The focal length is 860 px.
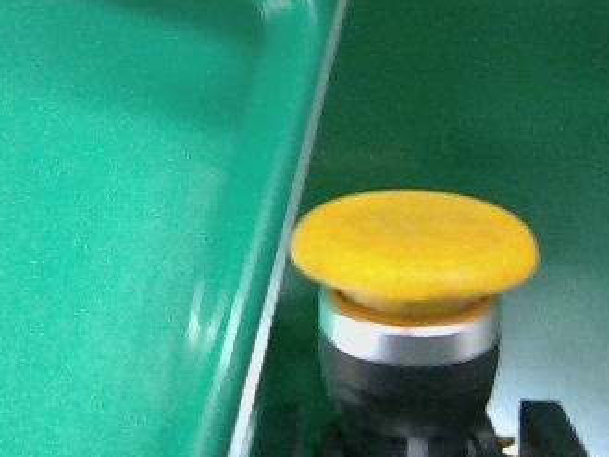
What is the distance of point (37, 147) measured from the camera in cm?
23.3

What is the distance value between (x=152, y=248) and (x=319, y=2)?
3.34 inches

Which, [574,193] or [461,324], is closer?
[461,324]

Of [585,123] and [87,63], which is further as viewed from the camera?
[87,63]

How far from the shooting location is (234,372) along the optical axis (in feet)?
0.71

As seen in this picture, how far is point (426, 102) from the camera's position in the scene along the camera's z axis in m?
0.17

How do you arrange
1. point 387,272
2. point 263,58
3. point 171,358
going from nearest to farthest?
point 387,272 < point 263,58 < point 171,358

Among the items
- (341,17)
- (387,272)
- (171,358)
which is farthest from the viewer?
(171,358)

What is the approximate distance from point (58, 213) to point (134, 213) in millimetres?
20

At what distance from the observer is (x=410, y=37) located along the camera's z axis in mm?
162

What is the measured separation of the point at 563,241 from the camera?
0.17 m

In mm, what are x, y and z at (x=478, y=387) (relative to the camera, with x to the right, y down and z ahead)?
(27, 24, 134)

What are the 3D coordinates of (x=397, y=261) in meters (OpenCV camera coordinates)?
(0.014, 0.005, 0.132)

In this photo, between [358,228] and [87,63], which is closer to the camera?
[358,228]

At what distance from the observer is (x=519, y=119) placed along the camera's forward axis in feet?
0.54

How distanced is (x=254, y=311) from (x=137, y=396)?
5.7 centimetres

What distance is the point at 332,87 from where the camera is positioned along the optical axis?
0.16 m

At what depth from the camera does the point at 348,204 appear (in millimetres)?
148

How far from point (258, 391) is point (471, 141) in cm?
6.5

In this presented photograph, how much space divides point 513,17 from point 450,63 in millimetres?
15

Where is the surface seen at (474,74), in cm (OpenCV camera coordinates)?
(3.3, -3.0, 16.4)

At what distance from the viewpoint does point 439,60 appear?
163 millimetres
